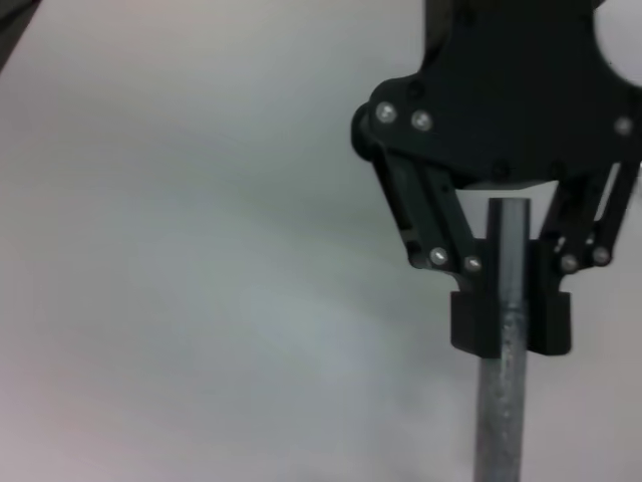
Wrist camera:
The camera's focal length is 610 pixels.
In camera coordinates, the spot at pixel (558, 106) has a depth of 14.9 centimeters.
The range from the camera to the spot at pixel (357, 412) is 25.8 centimeters.
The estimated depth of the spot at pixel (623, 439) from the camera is 27.6 centimeters.
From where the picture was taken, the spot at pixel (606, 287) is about 29.3 centimeters away.
